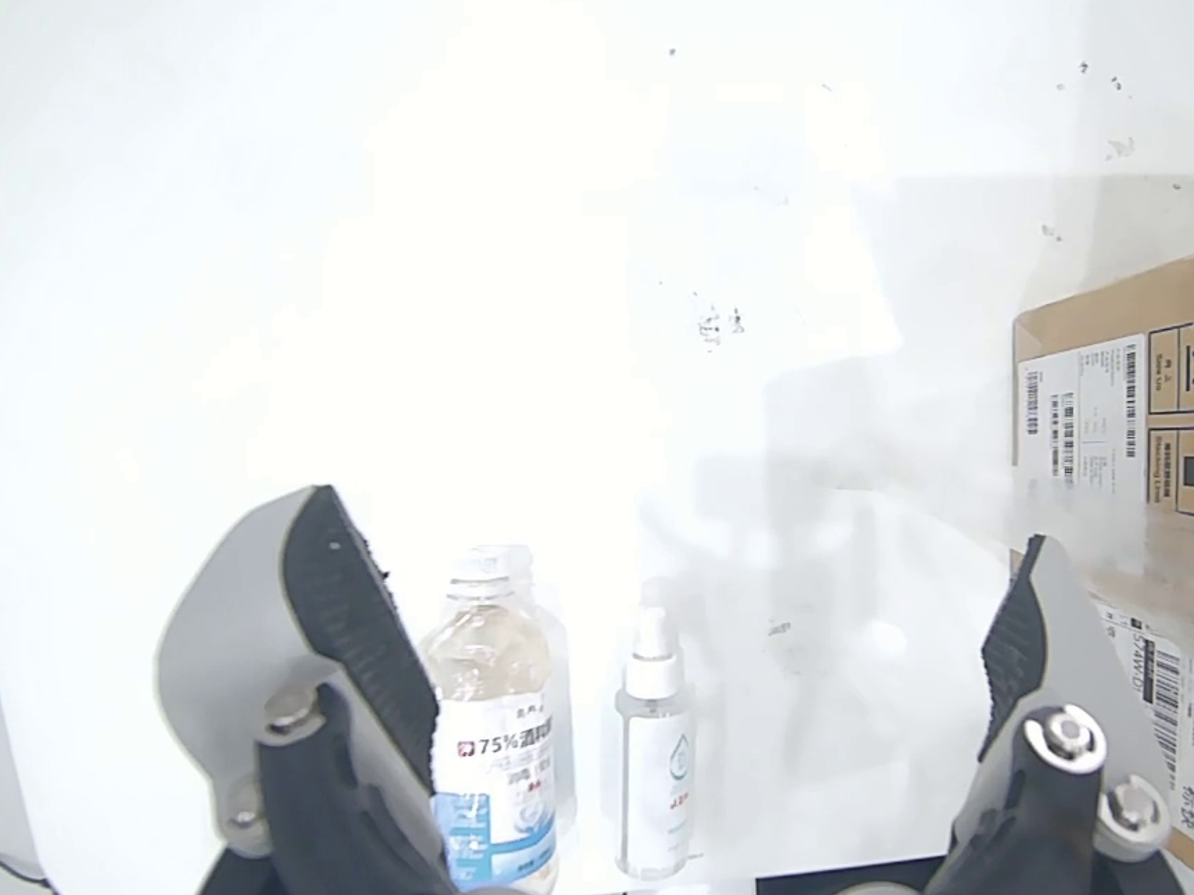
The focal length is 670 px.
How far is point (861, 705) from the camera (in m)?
0.377
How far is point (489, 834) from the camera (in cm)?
30.2
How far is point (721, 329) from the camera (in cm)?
34.8
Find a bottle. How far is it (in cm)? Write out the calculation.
Position in the image: (651, 704)
Edge pixels: (654, 605), (656, 878)
Size in pixels = √((656 - 654)² + (878 - 605)²) = 273 px
Real size ≈ 14.2 cm
Depth = focal length · real size / size in pixels = 670 · 14.2 / 273 = 34.8 cm
